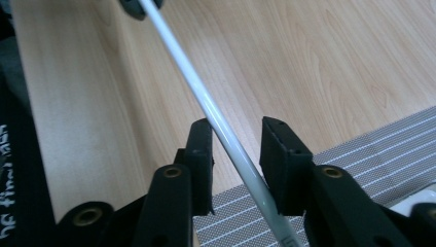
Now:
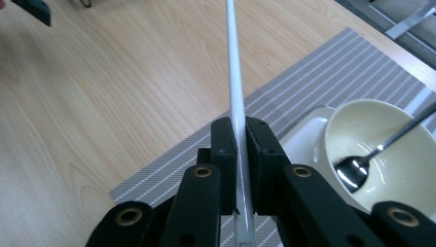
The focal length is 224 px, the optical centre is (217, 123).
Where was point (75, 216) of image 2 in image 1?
hidden
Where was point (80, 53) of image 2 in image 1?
[183, 34]
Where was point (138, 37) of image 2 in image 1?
[246, 32]
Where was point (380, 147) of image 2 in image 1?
out of view
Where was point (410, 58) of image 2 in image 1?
out of view
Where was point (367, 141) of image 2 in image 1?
out of view
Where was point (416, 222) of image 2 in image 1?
on the gripper
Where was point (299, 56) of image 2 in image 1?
[424, 105]
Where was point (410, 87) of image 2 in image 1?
out of view
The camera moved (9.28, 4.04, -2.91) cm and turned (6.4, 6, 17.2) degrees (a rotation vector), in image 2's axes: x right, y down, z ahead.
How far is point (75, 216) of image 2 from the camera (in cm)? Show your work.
In image 1: hidden, so can't triangulate
Depth ≈ 22.3 cm
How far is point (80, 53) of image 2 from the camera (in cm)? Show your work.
In image 1: (183, 34)
Lens distortion: small
Corrected for the turn = (183, 34) rotated by (-6.4, -6, -17.2) degrees = (139, 77)
Shift in x = 139 − 80 = 59 px
Pixels from centre = 139 − 217 = -78 px
Depth = (focal length × move right − pixels from centre × move ahead) ÷ shift = (224 × 9.28 − (-78) × (-2.91)) ÷ 59 = (2078.72 − 226.98) ÷ 59 = 1851.74 ÷ 59 = 31.4 cm
